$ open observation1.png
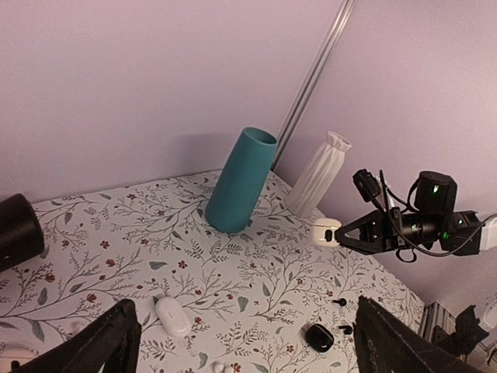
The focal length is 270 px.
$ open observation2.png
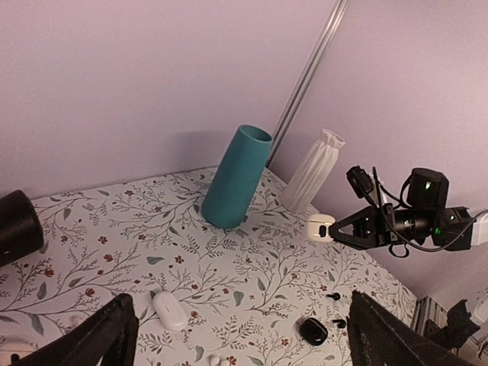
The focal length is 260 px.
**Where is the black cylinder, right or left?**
left

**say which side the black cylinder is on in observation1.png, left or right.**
left

